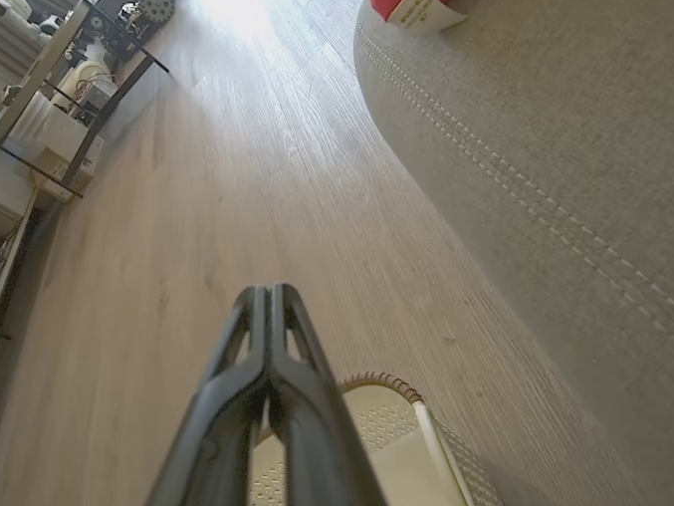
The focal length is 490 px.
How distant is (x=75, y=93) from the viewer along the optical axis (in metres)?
2.63

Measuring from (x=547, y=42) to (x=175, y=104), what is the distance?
183.7 centimetres

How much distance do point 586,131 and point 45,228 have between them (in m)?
2.75

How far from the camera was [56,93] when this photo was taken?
8.110ft

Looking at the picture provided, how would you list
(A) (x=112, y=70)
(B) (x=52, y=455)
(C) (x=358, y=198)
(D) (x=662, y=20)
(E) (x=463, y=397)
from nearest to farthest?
1. (D) (x=662, y=20)
2. (E) (x=463, y=397)
3. (C) (x=358, y=198)
4. (B) (x=52, y=455)
5. (A) (x=112, y=70)

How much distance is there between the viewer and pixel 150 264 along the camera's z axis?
4.291 ft

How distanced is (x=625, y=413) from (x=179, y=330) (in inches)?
37.28

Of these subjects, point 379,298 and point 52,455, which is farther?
point 52,455

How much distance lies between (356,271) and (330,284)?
53 mm

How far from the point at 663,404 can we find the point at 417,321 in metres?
0.46

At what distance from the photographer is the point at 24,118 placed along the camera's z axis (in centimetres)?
214.5

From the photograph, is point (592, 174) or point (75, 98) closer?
point (592, 174)

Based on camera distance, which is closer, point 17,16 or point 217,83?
point 217,83

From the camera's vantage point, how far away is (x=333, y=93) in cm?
107.7

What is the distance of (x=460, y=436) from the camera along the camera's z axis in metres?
0.56

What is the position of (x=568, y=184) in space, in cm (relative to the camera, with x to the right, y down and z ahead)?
(10.3, -3.1, 23.7)

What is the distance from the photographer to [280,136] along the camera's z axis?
3.775 ft

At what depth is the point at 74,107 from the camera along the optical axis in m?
2.49

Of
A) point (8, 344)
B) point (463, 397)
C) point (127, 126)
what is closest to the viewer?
point (463, 397)

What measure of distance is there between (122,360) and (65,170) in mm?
1438

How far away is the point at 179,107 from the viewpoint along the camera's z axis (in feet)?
5.96

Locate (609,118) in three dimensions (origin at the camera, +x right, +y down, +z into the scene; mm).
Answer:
(117, -59, 227)

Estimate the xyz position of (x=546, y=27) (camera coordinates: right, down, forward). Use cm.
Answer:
(10.9, -11.8, 26.8)
